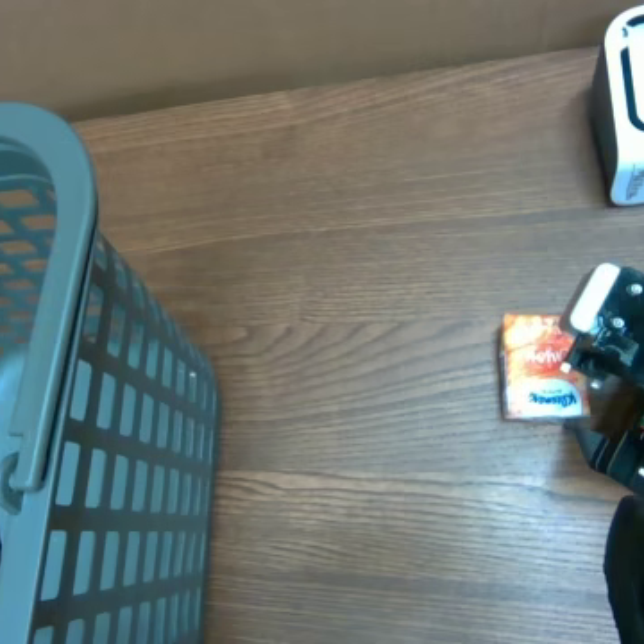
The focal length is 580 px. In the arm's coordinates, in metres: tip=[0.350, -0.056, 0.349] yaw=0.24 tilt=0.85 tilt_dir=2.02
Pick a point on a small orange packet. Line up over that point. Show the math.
Small orange packet: at (546, 392)
Spot straight below the gripper: (406, 546)
Offset right in the image ≈ 0.103 m
Offset up in the image ≈ 0.098 m
Image right, in the arm's axes = (cos(yaw), sin(yaw)) = (cos(0.24), sin(0.24)) = (0.971, 0.238)
Image up, in the arm's axes = (-sin(yaw), cos(yaw)) = (-0.238, 0.971)
Move = offset right × image right + offset up × image up = 0.103 × (0.971, 0.238) + 0.098 × (-0.238, 0.971) = (0.077, 0.120) m
Goal = tip + move = (0.350, -0.056) + (0.077, 0.120) = (0.427, 0.064) m
Length of the move = √(0.077² + 0.120²) = 0.143 m
Lined up before moving (within 0.02 m)? 0.143 ≥ 0.02, so no
